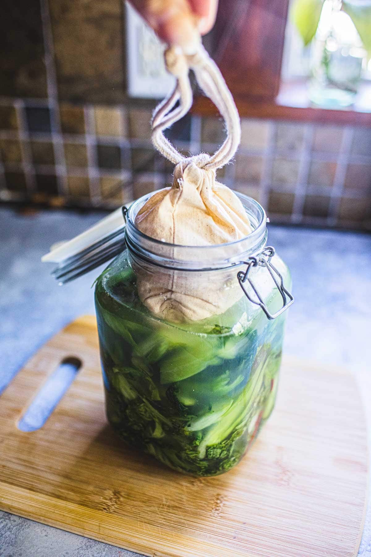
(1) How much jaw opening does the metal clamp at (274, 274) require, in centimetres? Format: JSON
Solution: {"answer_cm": 3.0}
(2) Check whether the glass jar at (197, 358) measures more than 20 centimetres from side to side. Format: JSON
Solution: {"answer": false}
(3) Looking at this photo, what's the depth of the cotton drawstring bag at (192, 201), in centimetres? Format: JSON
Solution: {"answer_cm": 51.0}
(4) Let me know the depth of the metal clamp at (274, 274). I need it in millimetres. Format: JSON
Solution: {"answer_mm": 572}
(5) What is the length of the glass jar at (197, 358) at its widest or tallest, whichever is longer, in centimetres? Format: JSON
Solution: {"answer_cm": 21.2}
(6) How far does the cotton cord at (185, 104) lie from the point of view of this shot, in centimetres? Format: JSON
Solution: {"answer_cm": 47.5}
